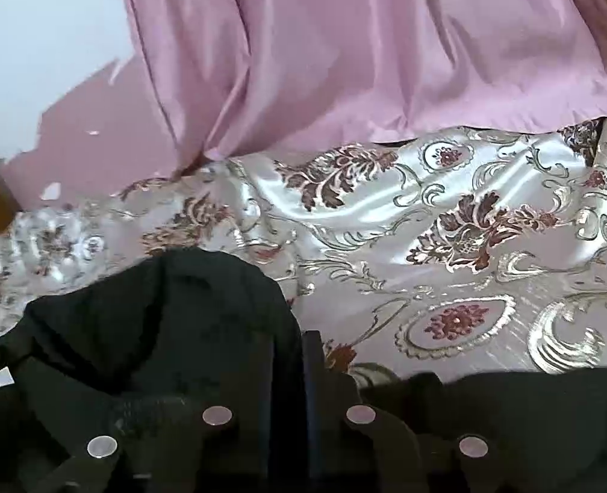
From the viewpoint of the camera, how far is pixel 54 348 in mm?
169

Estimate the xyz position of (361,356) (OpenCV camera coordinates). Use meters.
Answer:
(0.041, 0.077, 0.251)

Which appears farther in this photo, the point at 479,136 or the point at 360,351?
the point at 479,136

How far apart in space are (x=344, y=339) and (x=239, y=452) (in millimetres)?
225

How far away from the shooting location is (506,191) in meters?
0.418

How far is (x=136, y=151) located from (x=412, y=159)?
0.725 meters

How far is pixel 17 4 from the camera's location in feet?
2.140

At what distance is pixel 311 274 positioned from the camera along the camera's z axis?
1.274ft

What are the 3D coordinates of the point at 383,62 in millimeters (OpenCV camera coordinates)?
(168, -375, 683)

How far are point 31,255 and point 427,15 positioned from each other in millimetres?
1004

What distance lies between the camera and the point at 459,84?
0.612m

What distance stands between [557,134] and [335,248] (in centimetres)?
38.3

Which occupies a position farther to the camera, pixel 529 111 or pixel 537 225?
pixel 529 111

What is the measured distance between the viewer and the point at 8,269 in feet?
2.445

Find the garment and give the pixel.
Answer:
(170, 324)

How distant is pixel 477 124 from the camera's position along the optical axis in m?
0.569

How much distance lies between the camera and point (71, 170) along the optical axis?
0.971 metres

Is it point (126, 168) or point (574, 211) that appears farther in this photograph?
point (126, 168)
